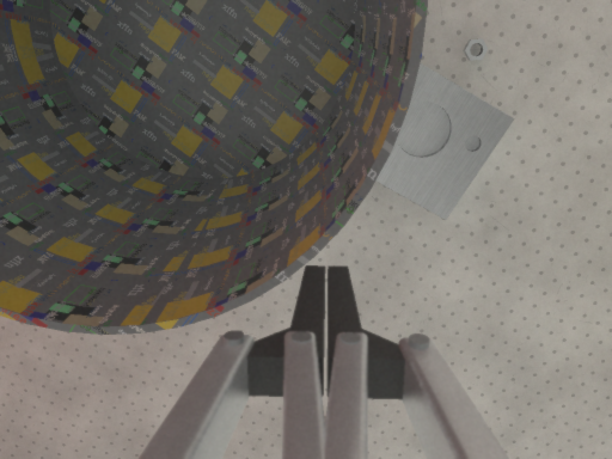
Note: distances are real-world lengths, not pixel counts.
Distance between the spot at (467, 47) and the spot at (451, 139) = 6 cm
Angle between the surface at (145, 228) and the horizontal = 86°
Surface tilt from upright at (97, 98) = 90°
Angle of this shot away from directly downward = 19°
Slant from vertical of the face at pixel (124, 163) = 7°
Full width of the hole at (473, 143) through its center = 1 cm
